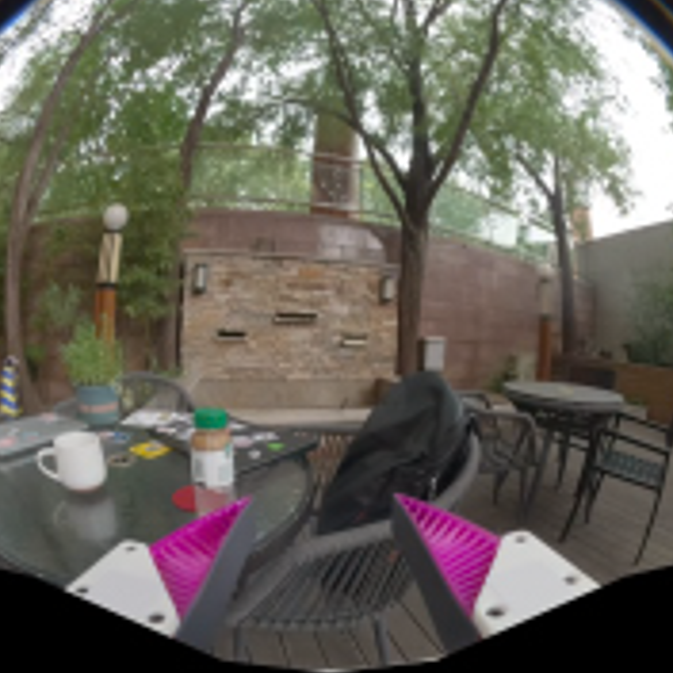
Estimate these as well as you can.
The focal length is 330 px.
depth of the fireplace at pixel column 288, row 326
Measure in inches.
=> 140.2
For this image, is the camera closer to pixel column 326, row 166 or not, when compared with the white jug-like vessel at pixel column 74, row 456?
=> no
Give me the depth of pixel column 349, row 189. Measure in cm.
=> 384.2
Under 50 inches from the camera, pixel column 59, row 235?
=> no
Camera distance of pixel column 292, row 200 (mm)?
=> 3601
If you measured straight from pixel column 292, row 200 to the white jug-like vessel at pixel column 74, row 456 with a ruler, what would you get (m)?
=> 3.689
